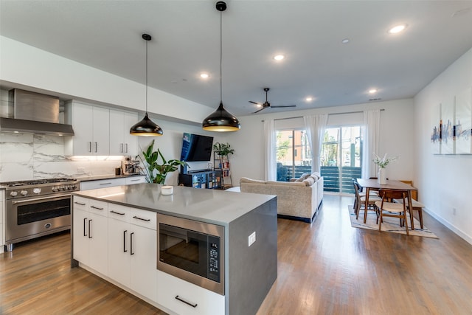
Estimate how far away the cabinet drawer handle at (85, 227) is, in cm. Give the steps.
Opposite edges: (85, 217), (85, 236)
Actual size ≈ 21.7 cm
Apparent size = 236 - 217 = 19 px
Focal length ≈ 200 px
Distance from the camera = focal length × actual size / apparent size = 200 × 21.7 / 19 = 228.4 cm
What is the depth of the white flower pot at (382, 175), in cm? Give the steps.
Opposite edges: (381, 167), (382, 184)
Actual size ≈ 34.3 cm
Apparent size = √((382 - 381)² + (184 - 167)²) = 17 px
Distance from the camera = focal length × actual size / apparent size = 200 × 34.3 / 17 = 403.5 cm
